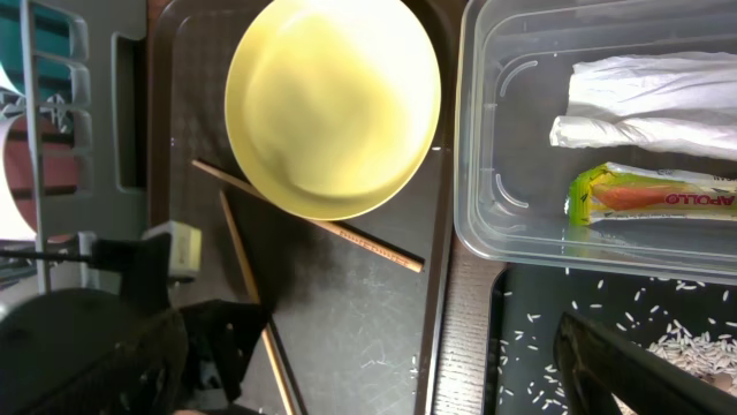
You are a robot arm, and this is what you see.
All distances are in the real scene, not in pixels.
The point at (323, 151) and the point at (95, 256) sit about 0.183 m from each other.
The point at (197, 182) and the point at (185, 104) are 0.077 m apart.
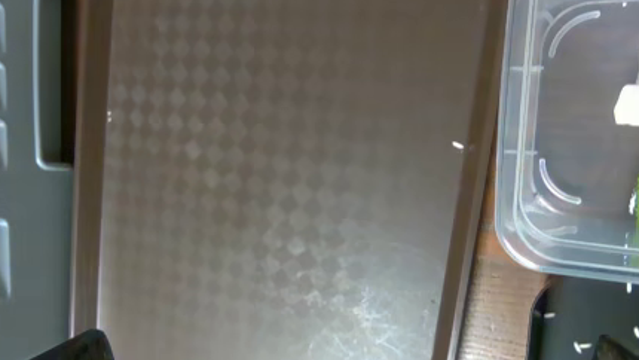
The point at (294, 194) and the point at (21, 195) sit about 0.204 m from each other.
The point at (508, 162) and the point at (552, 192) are 0.028 m apart.
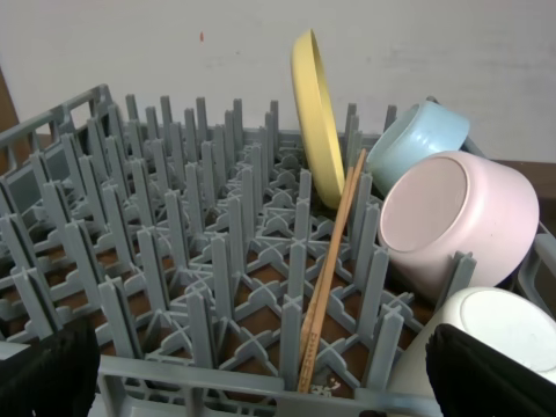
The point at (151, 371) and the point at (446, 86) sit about 0.546 m from each other.
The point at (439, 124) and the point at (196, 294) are 0.285 m apart.
